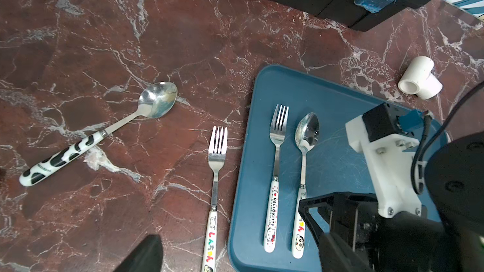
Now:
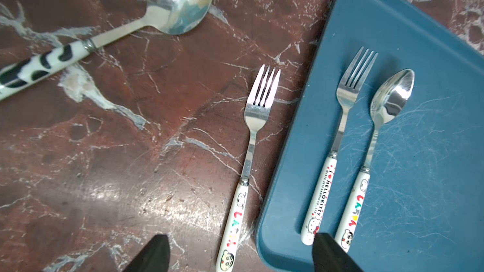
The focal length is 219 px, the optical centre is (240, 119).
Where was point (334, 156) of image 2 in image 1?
[275, 179]
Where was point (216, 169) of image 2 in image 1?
[193, 203]
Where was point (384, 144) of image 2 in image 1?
[313, 165]
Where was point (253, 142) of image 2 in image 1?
[216, 180]
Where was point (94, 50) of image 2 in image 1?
[106, 136]
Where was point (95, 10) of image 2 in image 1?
[107, 112]
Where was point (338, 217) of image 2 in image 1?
[292, 227]
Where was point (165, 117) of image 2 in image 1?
[153, 171]
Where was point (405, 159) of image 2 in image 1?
[333, 174]
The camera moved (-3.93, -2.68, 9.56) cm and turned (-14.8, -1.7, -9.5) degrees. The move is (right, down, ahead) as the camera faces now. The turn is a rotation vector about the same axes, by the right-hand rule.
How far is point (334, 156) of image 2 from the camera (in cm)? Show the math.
Same point in image 1: (275, 179)
Lens distortion: small
With the camera's turn undone = (275, 179) rotated by (14.8, 1.7, 9.5) degrees = (275, 127)
Disparity in x = 275 - 334 = -59 px
Pixels from centre = 275 - 240 = 35 px
Depth = (focal length × move right - pixels from centre × move ahead) / disparity = (219 × (-3.93) - 35 × 9.56) / (-59) = (-860.67 - 334.6) / (-59) = -1195.27 / (-59) = 20.3 cm
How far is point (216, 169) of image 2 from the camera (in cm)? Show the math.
Same point in image 1: (193, 203)
Lens distortion: small, but non-square pixels can throw off triangulation
Estimated depth ≈ 19.4 cm
